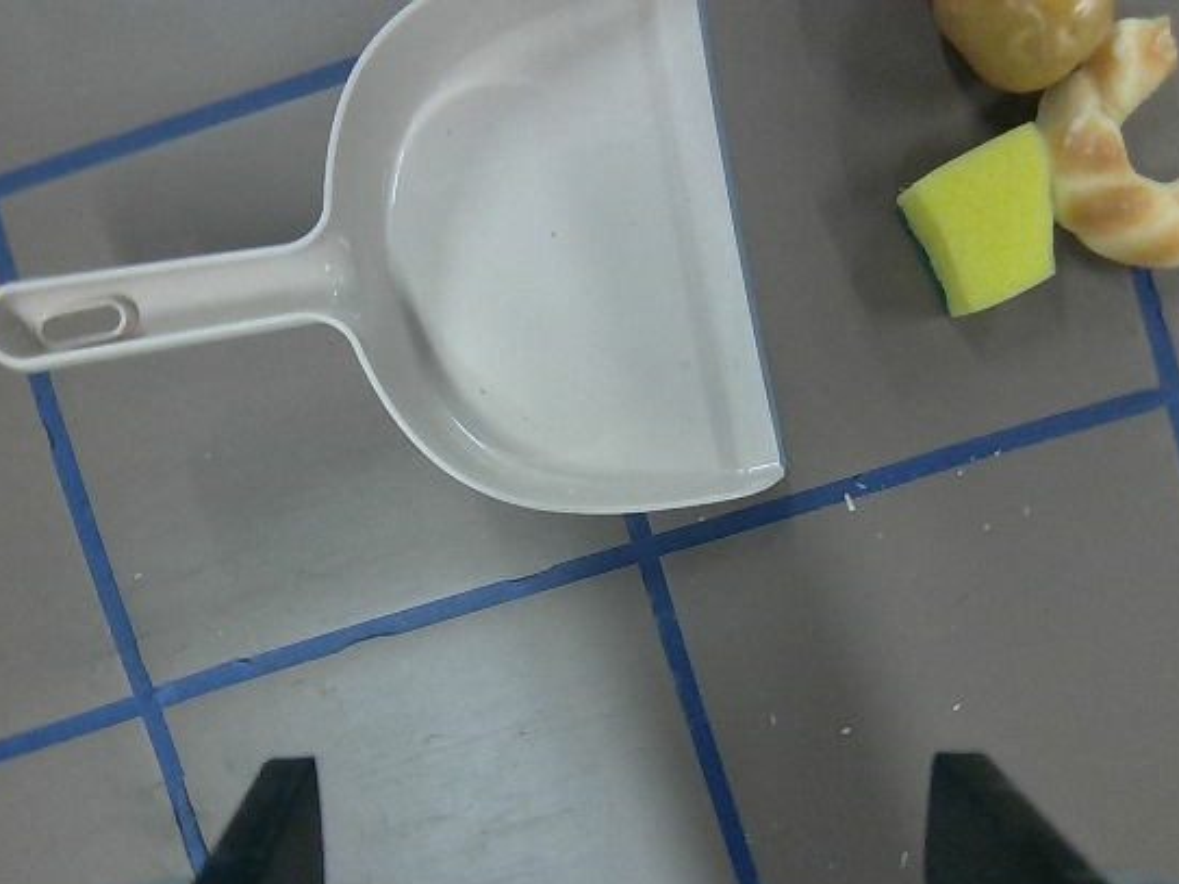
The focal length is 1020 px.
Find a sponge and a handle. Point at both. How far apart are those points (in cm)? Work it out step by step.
Sponge: pixel (975, 211), depth ~ 41.5 cm
Handle: pixel (116, 313), depth ~ 38.5 cm
Difference across the image ~ 34.2 cm
Depth difference = 41.5 - 38.5 = 3.0 cm
Straight-line distance = sqrt(difference across the image**2 + depth difference**2) = sqrt(34.2**2 + 3.0**2) = 34.3 cm
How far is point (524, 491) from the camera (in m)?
0.425
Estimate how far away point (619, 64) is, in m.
0.439
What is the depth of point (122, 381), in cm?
45.9
